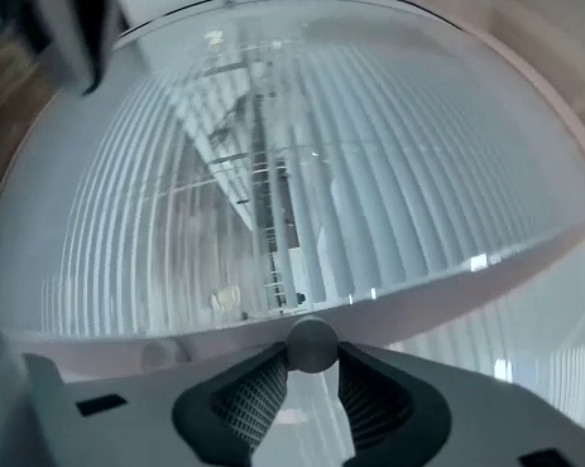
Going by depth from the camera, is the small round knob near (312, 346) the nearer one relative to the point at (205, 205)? Yep.
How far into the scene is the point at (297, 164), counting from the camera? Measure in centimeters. 19.8cm or so.
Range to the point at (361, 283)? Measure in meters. I'd estimate 0.145m.
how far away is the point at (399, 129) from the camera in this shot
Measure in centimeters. The point at (399, 129) sits about 21.5cm away.
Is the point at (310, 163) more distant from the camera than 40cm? Nope.
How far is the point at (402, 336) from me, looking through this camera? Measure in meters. It's roughly 0.105m from the lens.
